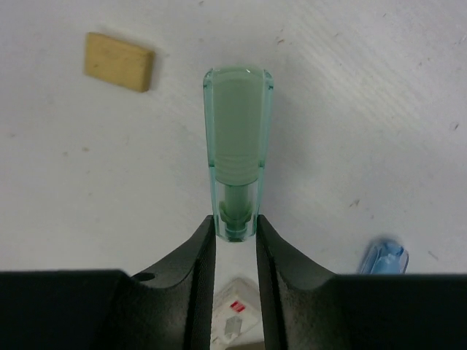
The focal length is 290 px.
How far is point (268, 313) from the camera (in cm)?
8.8
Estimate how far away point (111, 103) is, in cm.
16.7
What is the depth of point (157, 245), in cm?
20.3
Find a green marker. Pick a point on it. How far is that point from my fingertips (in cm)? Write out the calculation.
Where the fingertips would meet: at (236, 214), depth ≈ 14.9 cm
Green marker: at (237, 91), depth ≈ 10.5 cm
Ahead = object depth - fingertip depth = 10.5 - 14.9 = -4.4 cm
Right of the fingertips ≈ 0.1 cm
Down from the fingertips ≈ -5.0 cm
Distance = √(ahead² + right² + down²) = √((-4.4)² + 0.1² + (-5.0)²) = 6.7 cm
